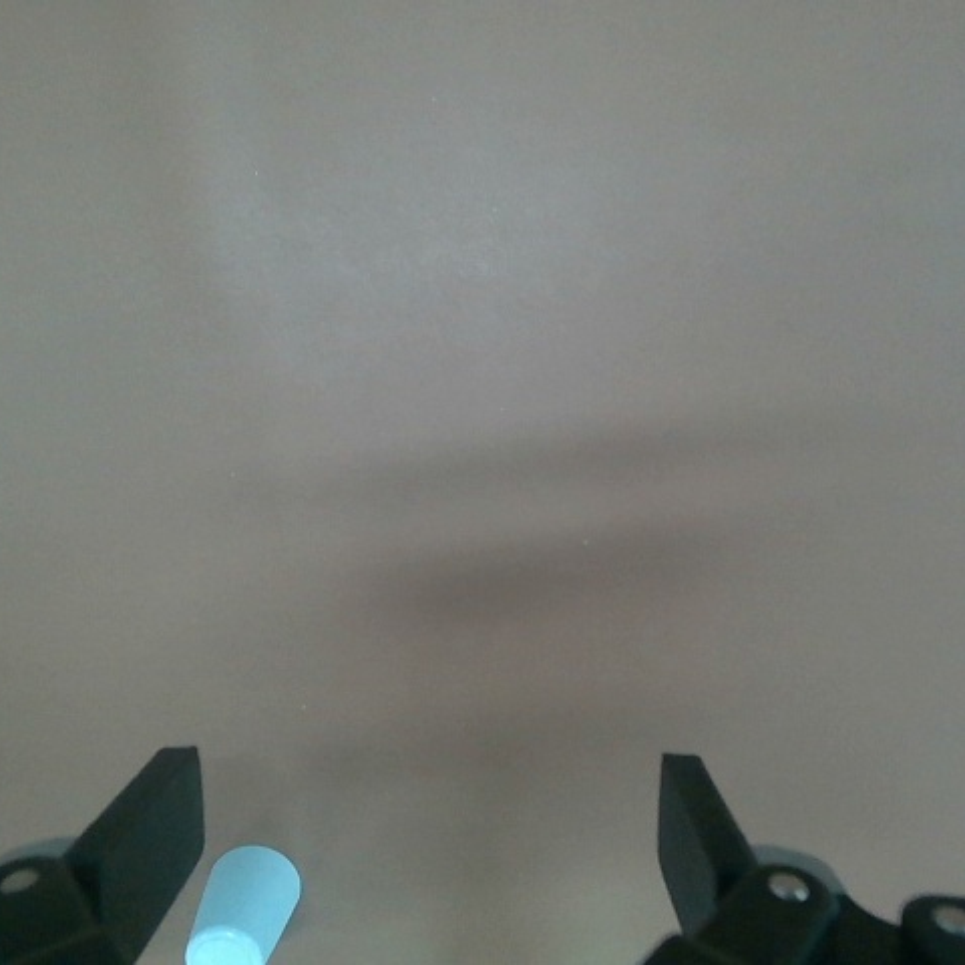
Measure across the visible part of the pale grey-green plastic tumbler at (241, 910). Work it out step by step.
Actual size ≈ 6.5 cm
Edges: (202, 897), (284, 924)
Size in the image = √((284 - 202)² + (924 - 897)²) = 86 px
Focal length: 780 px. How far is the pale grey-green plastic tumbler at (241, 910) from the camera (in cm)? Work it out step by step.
Depth = focal length · actual size / size in the image = 780 · 6.5 / 86 = 59.0 cm
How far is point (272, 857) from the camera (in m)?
0.628
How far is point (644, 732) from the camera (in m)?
0.619
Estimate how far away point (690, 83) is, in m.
0.526
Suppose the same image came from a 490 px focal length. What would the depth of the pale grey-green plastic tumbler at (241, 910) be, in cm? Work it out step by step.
Depth = focal length · actual size / size in the image = 490 · 6.5 / 86 = 37.0 cm
